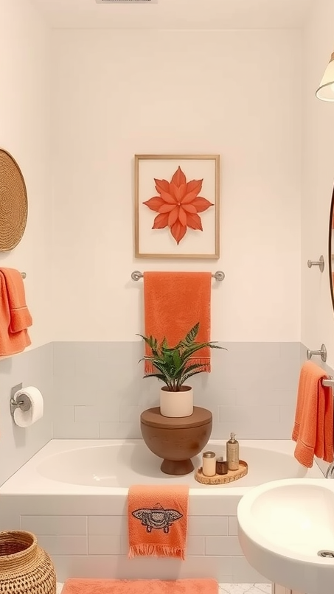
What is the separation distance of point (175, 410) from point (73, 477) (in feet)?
2.33

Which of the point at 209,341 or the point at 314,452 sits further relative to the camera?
the point at 209,341

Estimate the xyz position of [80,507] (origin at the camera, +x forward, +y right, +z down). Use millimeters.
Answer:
(2555, -386, 943)

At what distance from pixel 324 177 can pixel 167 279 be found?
3.39 ft

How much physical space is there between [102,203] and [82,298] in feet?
1.82

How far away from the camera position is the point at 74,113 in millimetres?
3302

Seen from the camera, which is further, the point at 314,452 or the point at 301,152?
the point at 301,152

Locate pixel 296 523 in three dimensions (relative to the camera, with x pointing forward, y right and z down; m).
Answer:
(1.71, 0.39, 0.69)

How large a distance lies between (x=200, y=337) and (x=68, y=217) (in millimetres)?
1024

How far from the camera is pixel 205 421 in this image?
115 inches

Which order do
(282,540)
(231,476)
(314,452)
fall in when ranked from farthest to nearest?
1. (231,476)
2. (314,452)
3. (282,540)

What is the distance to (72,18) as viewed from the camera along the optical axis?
3150 millimetres

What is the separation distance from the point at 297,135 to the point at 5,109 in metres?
1.59

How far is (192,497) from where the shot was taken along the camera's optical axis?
2541mm

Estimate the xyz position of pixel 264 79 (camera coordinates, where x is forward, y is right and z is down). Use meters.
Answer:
(3.24, 0.55, -1.23)

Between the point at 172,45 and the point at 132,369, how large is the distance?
1848 mm

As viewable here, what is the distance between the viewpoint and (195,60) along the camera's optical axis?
3.26 m

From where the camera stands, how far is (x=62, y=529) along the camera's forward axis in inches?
101

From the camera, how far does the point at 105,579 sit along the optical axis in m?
2.58

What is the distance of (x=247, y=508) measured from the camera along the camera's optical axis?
1.60 meters

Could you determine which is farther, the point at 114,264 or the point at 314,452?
the point at 114,264

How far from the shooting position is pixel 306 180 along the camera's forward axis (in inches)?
122

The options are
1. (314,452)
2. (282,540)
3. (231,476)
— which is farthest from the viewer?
(231,476)
